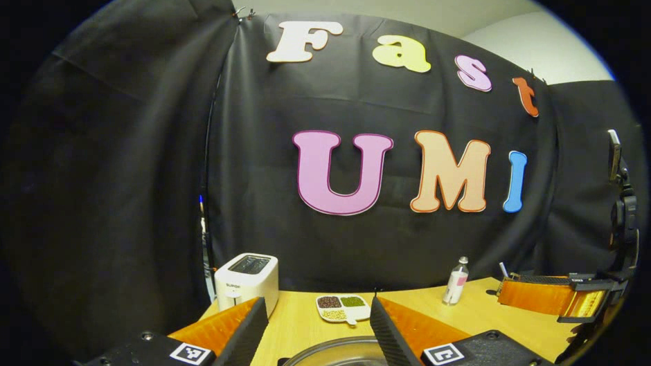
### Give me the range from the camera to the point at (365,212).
69.8 cm

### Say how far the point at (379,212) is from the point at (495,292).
61.4 cm

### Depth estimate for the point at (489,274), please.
69.0 cm

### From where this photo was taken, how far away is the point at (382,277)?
69.7 cm

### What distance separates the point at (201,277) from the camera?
63.5 cm

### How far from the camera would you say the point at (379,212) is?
69.7 cm

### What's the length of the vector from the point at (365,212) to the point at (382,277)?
27.5 cm

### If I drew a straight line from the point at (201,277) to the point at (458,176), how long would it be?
99.9 cm

